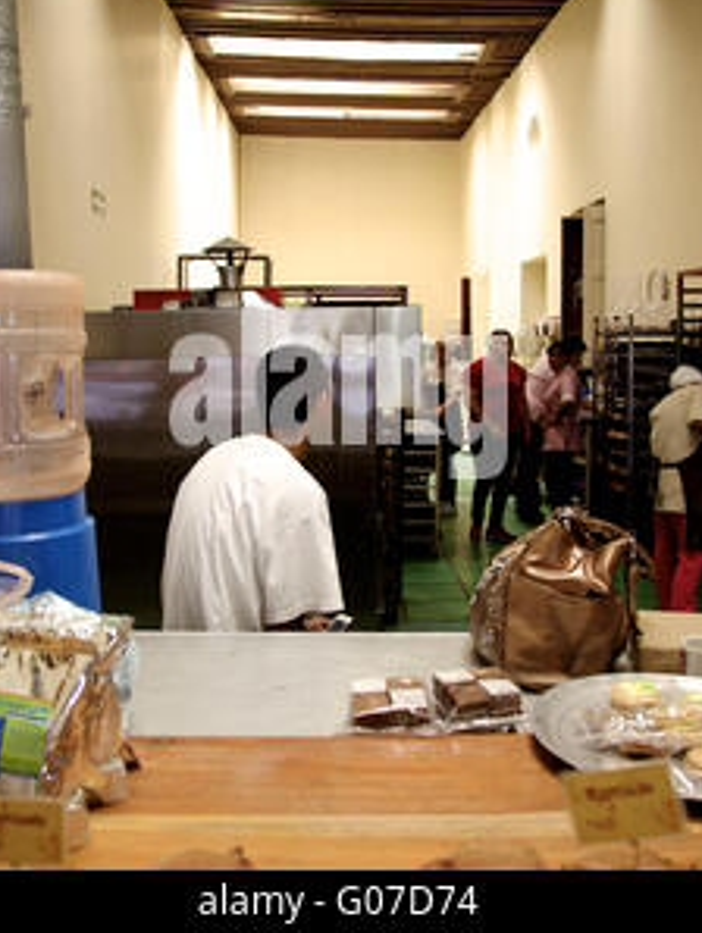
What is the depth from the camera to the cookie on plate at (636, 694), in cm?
147.9
